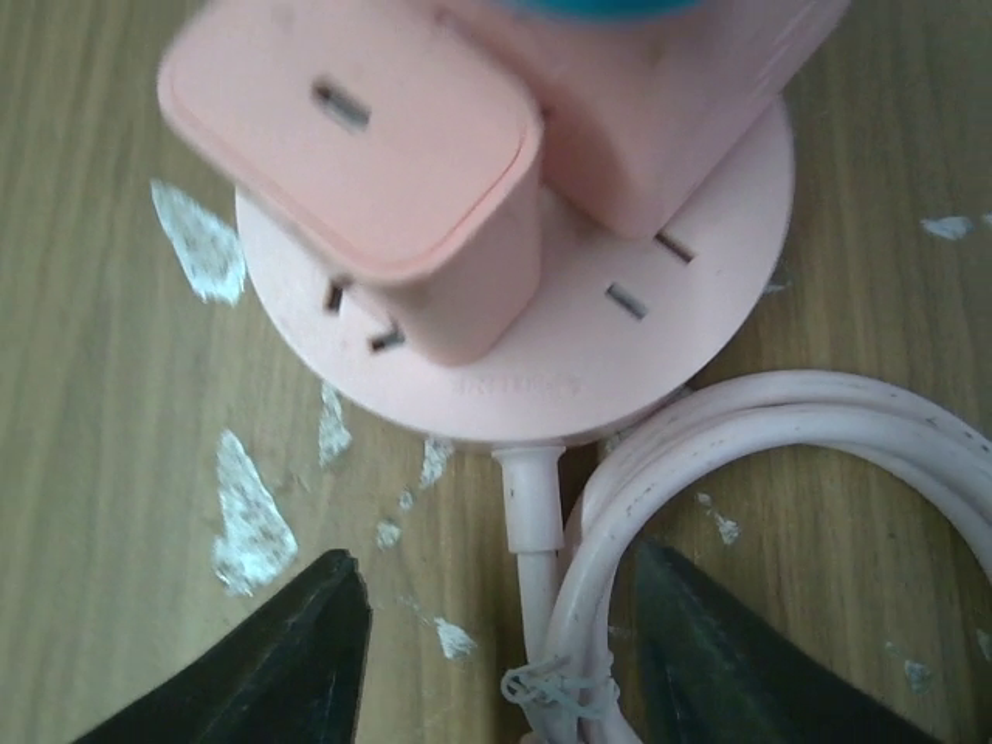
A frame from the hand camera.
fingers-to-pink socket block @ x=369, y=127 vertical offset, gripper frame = 0.07 meters up.
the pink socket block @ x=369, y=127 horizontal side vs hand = Left.
